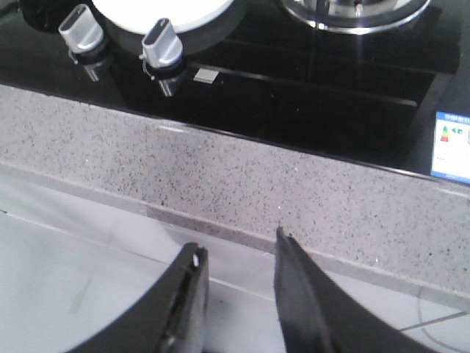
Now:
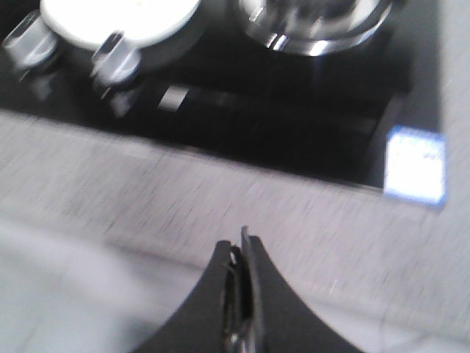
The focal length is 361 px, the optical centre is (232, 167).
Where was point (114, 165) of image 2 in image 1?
[163, 146]
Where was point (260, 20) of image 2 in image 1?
[304, 1]
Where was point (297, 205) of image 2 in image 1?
[340, 185]
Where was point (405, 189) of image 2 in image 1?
[452, 169]
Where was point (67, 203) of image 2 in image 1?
[123, 180]
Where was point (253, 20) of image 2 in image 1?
[297, 0]
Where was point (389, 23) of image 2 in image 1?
[436, 2]
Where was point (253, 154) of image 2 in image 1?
[296, 135]
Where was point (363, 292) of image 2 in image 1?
[407, 269]
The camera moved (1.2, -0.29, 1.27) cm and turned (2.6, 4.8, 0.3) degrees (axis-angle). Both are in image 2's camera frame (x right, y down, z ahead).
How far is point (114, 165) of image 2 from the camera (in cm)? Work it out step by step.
In image 1: (163, 146)
Lens distortion: small
Corrected for the turn = (163, 146) rotated by (-2.6, -4.8, -0.3) degrees = (131, 163)
Parallax in x = 131 - 114 = 17 px
Pixels from centre = 131 - 232 = -101 px
Depth = (focal length * move right - pixels from centre * move ahead) / parallax = (361 * 1.2 - (-101) * 1.27) / 17 = (433.2 - (-128.27)) / 17 = 561.47 / 17 = 33.0 cm
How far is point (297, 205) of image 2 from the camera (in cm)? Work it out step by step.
In image 1: (340, 185)
Lens distortion: small
Corrected for the turn = (340, 185) rotated by (-2.6, -4.8, -0.3) degrees = (308, 200)
Parallax in x = 308 - 297 = 11 px
Pixels from centre = 308 - 232 = 76 px
Depth = (focal length * move right - pixels from centre * move ahead) / parallax = (361 * 1.2 - 76 * 1.27) / 11 = (433.2 - 96.52) / 11 = 336.68 / 11 = 30.6 cm
